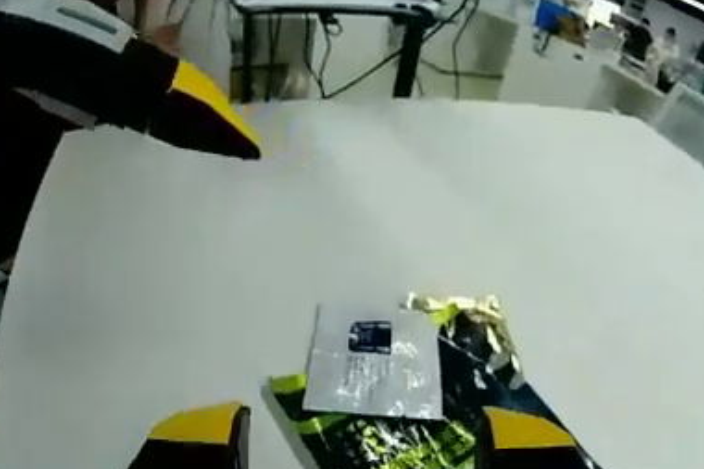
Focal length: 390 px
The silver sachet wider than 10cm? Return a boolean.
False
the move from the silver sachet @ (375,362) to the gold packet @ (464,312) in camera left/right, up/down, forward/back? Measure in cm.
Right 5.4cm / up 1.6cm / forward 3.7cm.
